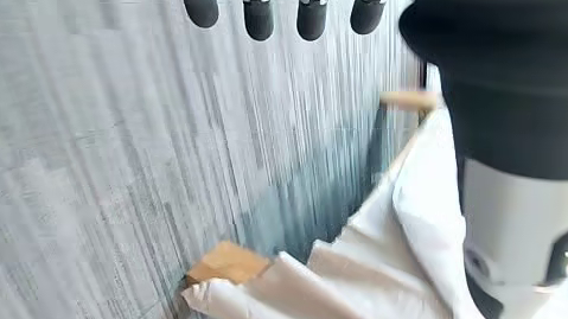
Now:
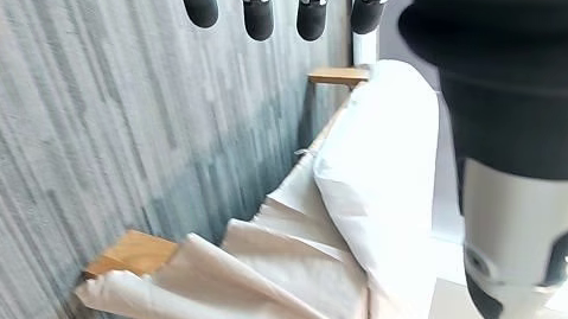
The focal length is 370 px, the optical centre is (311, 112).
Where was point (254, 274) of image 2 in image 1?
[340, 297]
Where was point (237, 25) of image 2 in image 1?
[320, 55]
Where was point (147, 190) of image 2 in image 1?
[238, 205]
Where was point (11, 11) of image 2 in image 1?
[151, 54]
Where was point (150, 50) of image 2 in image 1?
[248, 81]
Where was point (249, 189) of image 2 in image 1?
[321, 205]
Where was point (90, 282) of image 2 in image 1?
[195, 287]
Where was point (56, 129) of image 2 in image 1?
[175, 152]
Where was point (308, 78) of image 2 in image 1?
[380, 101]
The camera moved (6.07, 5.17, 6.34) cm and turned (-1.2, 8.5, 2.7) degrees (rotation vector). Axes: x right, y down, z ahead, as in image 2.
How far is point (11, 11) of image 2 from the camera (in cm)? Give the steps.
Same point in image 1: (151, 54)
Lens distortion: small
Corrected for the turn = (151, 54) rotated by (1.2, -8.5, -2.7) degrees = (77, 51)
Disparity in x = 77 - 11 = 66 px
Pixels from centre = 77 - 311 = -234 px
Depth = (focal length × move right - pixels from centre × move ahead) / disparity = (370 × 6.07 - (-234) × 6.34) / 66 = (2245.9 - (-1483.56)) / 66 = 3729.46 / 66 = 56.5 cm
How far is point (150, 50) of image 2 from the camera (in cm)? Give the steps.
Same point in image 1: (248, 81)
Lens distortion: small
Corrected for the turn = (248, 81) rotated by (1.2, -8.5, -2.7) degrees = (188, 76)
Disparity in x = 188 - 150 = 38 px
Pixels from centre = 188 - 311 = -123 px
Depth = (focal length × move right - pixels from centre × move ahead) / disparity = (370 × 6.07 - (-123) × 6.34) / 38 = (2245.9 - (-779.82)) / 38 = 3025.72 / 38 = 79.6 cm
